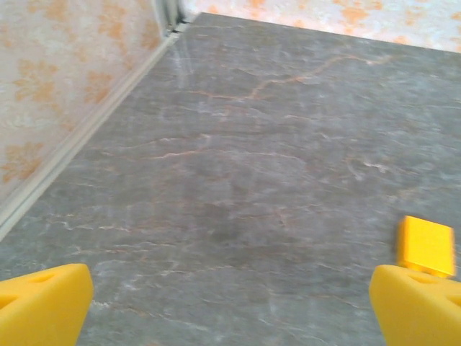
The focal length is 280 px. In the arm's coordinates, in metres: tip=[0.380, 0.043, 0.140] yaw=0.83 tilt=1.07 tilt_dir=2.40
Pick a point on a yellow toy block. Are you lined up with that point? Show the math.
Yellow toy block: pixel (426, 241)
Where the gripper would land if lowered vertically: (235, 328)
Offset right in the picture: about 0.145 m
Offset up in the picture: about 0.054 m
Picture right, in the arm's axes = (cos(yaw), sin(yaw)) = (cos(0.83), sin(0.83)) = (0.675, 0.738)
Picture up, in the arm's axes = (-sin(yaw), cos(yaw)) = (-0.738, 0.675)
Move = offset right * picture right + offset up * picture up = 0.145 * (0.675, 0.738) + 0.054 * (-0.738, 0.675) = (0.058, 0.143) m
New position = tip + move = (0.380, 0.043) + (0.058, 0.143) = (0.438, 0.186) m
Distance to move = sqrt(0.058^2 + 0.143^2) = 0.154 m
Lined up (within 0.02 m)? 0.154 >= 0.02, so no
